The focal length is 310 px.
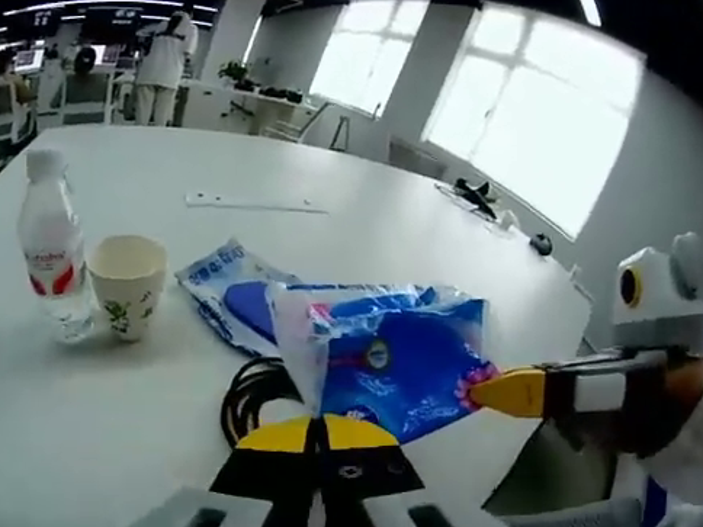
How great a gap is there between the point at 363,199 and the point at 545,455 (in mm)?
717

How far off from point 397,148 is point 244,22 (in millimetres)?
4481

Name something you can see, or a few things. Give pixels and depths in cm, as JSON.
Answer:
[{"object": "white worktop", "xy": [455, 247], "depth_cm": 80.0}, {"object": "blue packet", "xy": [403, 363], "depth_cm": 14.9}]

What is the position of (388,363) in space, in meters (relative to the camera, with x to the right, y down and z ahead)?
(0.019, 0.049, 0.144)

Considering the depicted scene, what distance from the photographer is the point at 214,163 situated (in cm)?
65.6

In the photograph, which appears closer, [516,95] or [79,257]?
[79,257]

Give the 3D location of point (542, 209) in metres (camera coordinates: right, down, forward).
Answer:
(1.531, -0.442, 2.074)

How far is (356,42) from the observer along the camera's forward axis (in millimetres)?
3453

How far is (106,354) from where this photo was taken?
19.6 centimetres

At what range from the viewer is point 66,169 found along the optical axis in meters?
0.395

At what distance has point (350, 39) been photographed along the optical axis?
353.1cm

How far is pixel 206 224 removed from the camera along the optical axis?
16.96 inches

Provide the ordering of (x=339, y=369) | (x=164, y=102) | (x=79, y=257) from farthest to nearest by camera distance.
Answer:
(x=164, y=102) > (x=79, y=257) > (x=339, y=369)

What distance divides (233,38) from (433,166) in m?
4.637

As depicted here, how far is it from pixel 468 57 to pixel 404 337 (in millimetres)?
3239

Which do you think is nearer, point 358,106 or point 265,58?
point 358,106

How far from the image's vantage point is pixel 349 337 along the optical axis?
13.4cm

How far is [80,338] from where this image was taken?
0.190 meters
